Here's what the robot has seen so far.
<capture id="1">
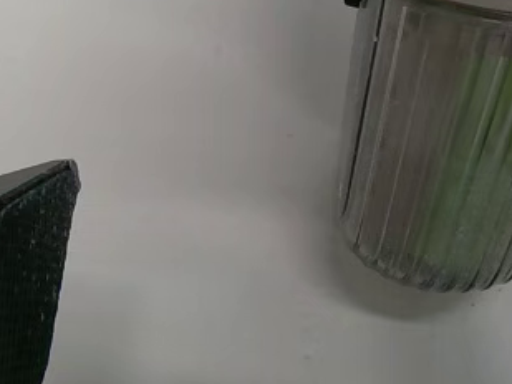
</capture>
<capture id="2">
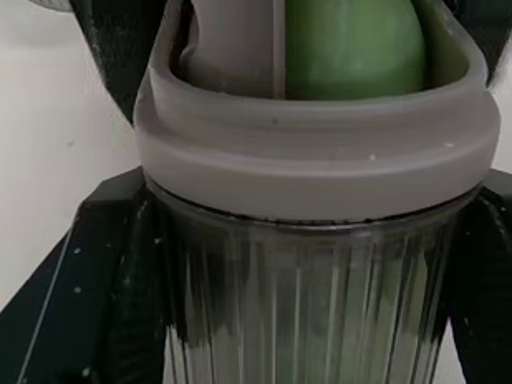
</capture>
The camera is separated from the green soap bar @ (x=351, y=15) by 7 cm.
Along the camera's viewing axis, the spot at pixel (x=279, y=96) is 7 cm out.
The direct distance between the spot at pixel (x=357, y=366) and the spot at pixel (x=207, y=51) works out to 4 cm.
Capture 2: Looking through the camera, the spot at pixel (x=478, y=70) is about 7 cm away.
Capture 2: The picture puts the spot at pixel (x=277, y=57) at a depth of 7 cm.
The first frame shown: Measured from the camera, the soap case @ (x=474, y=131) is 10 cm away.
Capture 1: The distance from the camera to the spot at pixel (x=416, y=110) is 11 cm.
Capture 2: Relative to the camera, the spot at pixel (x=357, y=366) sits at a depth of 8 cm.
